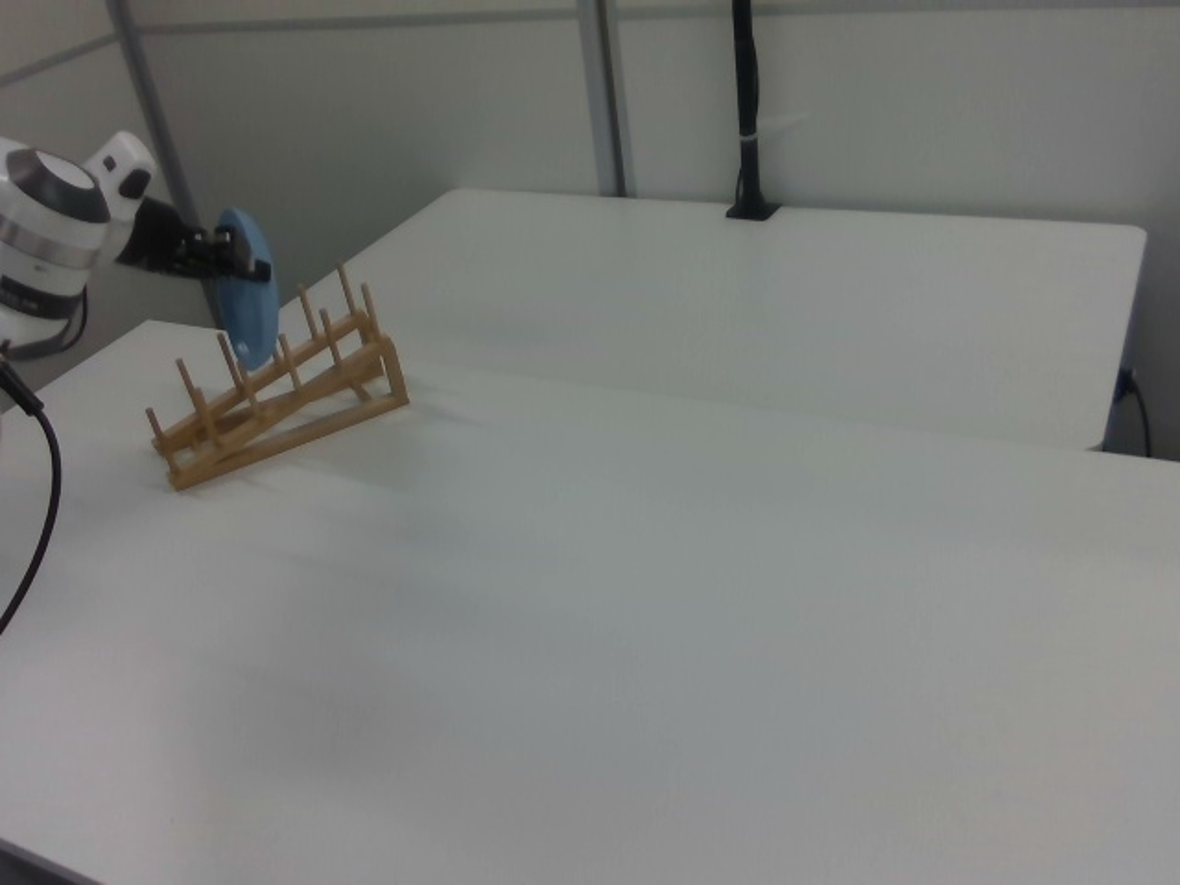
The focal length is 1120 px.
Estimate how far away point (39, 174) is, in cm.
96.9
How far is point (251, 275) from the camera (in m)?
1.256
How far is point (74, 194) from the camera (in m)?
0.977
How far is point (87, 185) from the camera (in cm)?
100.0
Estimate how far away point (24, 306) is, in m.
0.983
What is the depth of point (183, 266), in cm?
120.5
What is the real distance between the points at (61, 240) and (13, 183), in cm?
6.0
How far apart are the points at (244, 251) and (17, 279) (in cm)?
28.5
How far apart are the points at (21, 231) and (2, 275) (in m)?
0.169
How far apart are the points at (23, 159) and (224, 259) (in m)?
0.258
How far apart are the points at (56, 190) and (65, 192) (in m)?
0.007
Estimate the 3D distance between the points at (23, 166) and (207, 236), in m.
0.220
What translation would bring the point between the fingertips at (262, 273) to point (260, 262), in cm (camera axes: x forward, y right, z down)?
-2.1, 0.4, -0.9
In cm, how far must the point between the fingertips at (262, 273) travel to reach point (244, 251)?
6.1
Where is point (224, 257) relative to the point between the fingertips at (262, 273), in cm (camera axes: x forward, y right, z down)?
-6.2, -2.4, -0.9
